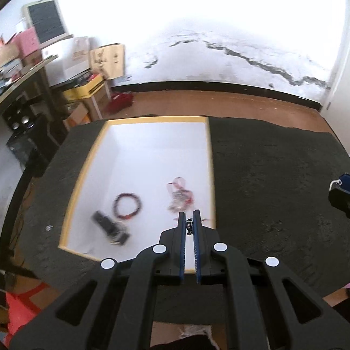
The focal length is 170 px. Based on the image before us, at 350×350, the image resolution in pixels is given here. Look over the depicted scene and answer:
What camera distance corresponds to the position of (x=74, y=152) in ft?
1.549

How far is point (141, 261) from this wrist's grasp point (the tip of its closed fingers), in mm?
66

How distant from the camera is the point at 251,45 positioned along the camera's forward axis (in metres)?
1.022

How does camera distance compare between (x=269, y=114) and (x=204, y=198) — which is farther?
(x=269, y=114)

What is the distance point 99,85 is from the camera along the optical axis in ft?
3.655

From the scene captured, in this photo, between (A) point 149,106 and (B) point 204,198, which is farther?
(A) point 149,106

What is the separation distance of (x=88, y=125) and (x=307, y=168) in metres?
0.768

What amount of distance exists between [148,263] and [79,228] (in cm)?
26.6

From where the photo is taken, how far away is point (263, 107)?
1.321m

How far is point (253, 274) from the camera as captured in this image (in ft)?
0.201

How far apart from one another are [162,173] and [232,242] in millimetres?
223

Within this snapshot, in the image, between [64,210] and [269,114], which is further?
[269,114]

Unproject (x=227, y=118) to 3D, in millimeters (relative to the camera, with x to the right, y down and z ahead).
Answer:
(176, -190, 513)

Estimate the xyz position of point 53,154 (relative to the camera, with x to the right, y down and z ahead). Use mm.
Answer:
(-847, -138, 907)

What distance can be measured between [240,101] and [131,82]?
1102 millimetres

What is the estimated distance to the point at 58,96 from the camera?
100.3cm

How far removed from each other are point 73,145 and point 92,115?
34.73 inches

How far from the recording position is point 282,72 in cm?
115.5

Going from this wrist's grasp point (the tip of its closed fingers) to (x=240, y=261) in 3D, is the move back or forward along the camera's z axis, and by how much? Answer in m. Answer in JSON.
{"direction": "back", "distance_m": 0.065}

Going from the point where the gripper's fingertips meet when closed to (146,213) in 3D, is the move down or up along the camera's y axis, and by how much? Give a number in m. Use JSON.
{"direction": "down", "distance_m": 0.046}

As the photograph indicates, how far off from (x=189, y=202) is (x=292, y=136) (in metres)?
0.435

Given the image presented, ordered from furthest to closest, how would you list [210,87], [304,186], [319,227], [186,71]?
[210,87] > [186,71] > [304,186] > [319,227]

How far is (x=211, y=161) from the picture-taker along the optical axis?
411mm

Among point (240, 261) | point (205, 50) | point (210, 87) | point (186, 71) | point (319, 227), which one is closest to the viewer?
point (240, 261)

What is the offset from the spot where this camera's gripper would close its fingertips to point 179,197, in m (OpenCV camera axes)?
(0.000, 0.015, 0.224)

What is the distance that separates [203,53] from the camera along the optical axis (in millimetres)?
1178

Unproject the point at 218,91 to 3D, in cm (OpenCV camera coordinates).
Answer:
(42.9, -84.3, 148.1)
